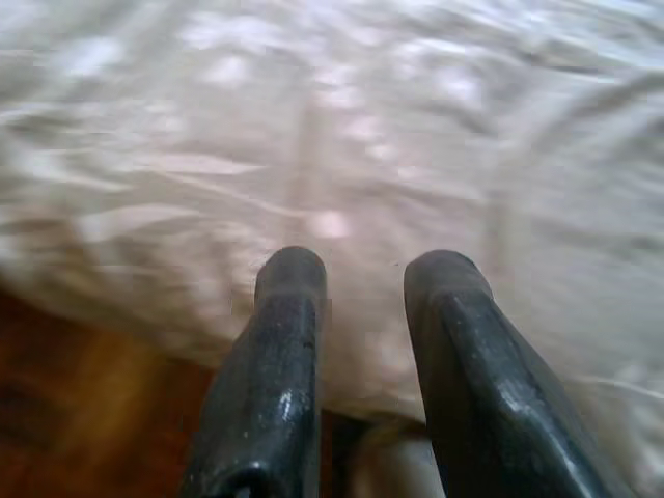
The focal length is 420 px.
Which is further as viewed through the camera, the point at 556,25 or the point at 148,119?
the point at 556,25

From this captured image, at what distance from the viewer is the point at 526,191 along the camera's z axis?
0.981 feet

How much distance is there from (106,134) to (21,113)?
0.198ft

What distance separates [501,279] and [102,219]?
0.273 m

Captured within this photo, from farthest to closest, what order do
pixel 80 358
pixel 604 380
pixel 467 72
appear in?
pixel 80 358
pixel 467 72
pixel 604 380

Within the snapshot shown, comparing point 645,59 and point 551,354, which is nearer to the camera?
point 551,354

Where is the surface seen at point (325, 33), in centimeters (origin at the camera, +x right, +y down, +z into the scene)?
(-0.6, -16.7, 32.1)

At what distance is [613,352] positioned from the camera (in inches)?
10.95

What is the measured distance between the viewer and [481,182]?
29.9cm

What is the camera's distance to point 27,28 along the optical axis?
0.302 m

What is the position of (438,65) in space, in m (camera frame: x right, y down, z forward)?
(0.081, -0.142, 0.320)

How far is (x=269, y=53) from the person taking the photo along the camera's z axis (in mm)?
313

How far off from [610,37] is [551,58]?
0.058 metres

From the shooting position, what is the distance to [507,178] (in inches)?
11.84

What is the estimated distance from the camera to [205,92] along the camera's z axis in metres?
0.301

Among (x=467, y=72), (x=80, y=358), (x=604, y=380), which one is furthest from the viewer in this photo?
(x=80, y=358)

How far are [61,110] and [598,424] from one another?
424mm

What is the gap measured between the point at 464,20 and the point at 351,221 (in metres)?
0.195

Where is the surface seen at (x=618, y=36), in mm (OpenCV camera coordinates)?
(234, -175, 337)

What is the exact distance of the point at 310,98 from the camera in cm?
30.7

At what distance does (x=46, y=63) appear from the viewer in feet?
0.975

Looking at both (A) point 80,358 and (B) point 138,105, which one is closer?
(B) point 138,105

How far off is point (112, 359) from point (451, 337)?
36.26 inches
